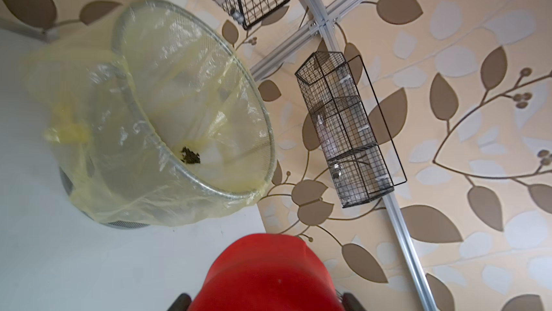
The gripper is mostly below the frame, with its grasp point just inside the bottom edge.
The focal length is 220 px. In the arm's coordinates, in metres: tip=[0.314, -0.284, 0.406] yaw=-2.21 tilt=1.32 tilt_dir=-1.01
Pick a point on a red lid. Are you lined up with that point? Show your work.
Red lid: pixel (265, 307)
Spot straight below the gripper: (267, 305)
Offset right in the picture ≈ -0.021 m
Offset up in the picture ≈ -0.006 m
Picture right, in the arm's axes = (cos(yaw), sin(yaw)) = (cos(-2.21), sin(-2.21)) = (-0.597, -0.803)
Picture up, in the arm's axes = (-sin(yaw), cos(yaw)) = (0.803, -0.597)
Move = offset right · picture right + offset up · picture up = -0.021 · (-0.597, -0.803) + (-0.006) · (0.803, -0.597) = (0.008, 0.020) m
Target = tip + move = (0.314, -0.284) + (0.008, 0.020) = (0.322, -0.264) m
Length of the move = √(0.008² + 0.020²) = 0.022 m
Lined up (within 0.02 m)? 0.022 ≥ 0.02, so no
